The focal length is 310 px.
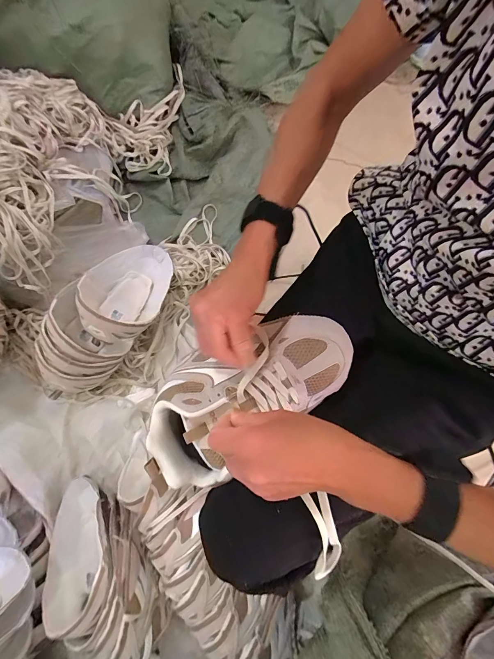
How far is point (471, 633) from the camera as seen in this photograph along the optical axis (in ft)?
1.174

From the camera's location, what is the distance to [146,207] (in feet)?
2.704

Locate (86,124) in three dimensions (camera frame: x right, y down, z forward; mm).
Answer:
(-378, -483, 731)

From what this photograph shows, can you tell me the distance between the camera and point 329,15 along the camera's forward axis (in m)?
0.843

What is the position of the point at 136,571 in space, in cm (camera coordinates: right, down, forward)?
(-19.4, 42.4, 54.1)

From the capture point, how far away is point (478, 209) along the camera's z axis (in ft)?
0.747

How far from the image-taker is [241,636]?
48.1 cm

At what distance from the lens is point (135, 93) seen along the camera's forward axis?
0.777 metres

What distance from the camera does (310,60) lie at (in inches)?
33.68

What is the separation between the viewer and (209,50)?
2.777ft

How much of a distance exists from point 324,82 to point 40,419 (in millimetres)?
795

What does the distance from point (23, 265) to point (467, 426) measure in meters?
0.776

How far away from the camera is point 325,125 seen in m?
0.315

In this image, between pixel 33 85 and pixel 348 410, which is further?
pixel 33 85

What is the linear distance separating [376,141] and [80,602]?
1223mm

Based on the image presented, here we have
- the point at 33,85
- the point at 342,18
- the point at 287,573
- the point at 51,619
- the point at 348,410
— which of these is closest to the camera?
the point at 287,573

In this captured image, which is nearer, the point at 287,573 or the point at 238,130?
the point at 287,573

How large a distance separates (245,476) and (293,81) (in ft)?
3.295

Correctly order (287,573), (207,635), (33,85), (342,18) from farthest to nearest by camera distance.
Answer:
1. (342,18)
2. (33,85)
3. (207,635)
4. (287,573)

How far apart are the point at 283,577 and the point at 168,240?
709mm

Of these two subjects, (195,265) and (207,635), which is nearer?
(207,635)

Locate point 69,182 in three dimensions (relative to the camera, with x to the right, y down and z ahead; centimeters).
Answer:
(-38.8, -32.1, 67.7)

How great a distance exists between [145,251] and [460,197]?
62.1cm
